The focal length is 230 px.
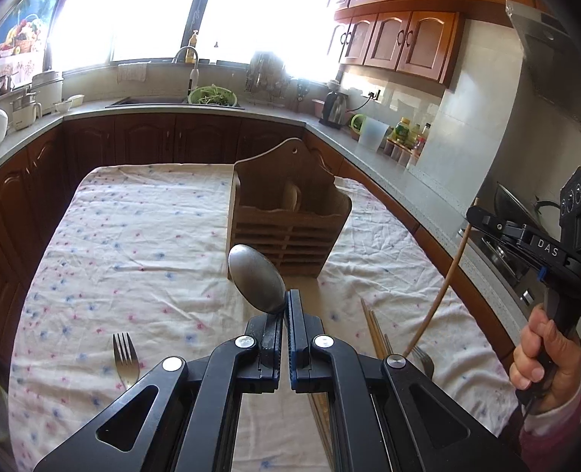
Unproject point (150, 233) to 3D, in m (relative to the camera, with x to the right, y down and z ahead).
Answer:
(-0.228, -0.004, 0.333)

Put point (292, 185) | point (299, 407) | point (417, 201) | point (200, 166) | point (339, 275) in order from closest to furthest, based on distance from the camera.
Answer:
point (299, 407) → point (292, 185) → point (339, 275) → point (200, 166) → point (417, 201)

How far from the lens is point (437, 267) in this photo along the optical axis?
21.04 inches

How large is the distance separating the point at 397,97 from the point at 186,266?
156.4 cm

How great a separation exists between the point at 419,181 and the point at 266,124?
83.4 centimetres

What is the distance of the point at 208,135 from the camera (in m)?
1.11

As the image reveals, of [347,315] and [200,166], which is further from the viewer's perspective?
[200,166]

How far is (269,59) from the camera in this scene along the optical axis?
1222 mm

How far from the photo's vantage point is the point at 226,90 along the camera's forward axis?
4.060 feet

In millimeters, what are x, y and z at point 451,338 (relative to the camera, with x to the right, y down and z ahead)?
(291, 181, 316)

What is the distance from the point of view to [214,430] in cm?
3.8

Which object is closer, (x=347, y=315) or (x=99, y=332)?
(x=99, y=332)

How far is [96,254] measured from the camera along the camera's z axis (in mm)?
262

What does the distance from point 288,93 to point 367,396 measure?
5.703 ft

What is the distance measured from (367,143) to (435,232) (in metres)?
0.68

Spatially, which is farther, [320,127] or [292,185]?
[320,127]

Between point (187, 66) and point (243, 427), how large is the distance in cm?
181.1

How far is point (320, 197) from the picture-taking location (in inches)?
13.17

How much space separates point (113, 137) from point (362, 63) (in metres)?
1.49

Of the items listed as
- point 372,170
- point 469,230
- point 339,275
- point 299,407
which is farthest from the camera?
point 372,170

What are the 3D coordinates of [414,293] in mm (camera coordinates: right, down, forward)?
(233, 107, 387)

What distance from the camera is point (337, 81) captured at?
5.506ft

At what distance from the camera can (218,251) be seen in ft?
1.14
